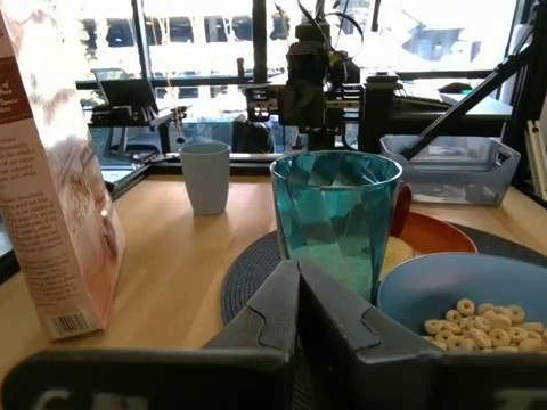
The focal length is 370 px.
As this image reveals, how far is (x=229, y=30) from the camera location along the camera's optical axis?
321.3 cm

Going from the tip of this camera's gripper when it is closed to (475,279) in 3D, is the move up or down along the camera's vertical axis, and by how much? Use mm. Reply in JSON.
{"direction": "down", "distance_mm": 43}

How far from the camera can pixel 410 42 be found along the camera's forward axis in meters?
3.273

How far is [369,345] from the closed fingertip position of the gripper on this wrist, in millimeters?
51

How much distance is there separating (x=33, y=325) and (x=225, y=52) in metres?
3.285

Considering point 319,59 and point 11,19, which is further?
point 319,59

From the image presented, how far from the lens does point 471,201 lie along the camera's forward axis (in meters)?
0.596

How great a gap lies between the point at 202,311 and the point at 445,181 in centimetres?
42.9

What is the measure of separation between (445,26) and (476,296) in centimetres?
353.7

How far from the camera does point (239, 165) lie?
0.771 metres

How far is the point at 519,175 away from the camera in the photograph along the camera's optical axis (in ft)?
2.239

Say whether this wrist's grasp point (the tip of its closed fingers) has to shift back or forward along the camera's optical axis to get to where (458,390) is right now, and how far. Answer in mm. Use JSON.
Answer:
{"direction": "back", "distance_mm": 74}

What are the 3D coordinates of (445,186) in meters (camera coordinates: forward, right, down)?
(0.589, 0.269, -0.029)

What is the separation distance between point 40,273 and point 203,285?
0.165 metres

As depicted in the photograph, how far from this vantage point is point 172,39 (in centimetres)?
325.0

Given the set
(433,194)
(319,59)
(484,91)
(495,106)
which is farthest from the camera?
(495,106)

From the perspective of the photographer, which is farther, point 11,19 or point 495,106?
point 495,106

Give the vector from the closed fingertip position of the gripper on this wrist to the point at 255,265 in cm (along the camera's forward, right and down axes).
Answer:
(32.7, -2.7, 5.2)

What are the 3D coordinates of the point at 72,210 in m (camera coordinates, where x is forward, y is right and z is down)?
(0.318, -0.178, 0.005)

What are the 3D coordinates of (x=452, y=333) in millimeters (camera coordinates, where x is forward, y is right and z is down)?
(298, 144, 103)

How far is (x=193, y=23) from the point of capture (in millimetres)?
3202

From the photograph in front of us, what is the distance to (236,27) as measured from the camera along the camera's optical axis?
320.5 cm

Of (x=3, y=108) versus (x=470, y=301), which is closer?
(x=3, y=108)

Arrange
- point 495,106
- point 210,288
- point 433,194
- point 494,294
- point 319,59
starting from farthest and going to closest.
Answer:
point 495,106 → point 433,194 → point 319,59 → point 210,288 → point 494,294

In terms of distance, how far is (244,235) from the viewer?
519 millimetres

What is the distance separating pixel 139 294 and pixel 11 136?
207mm

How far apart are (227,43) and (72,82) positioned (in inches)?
123.79
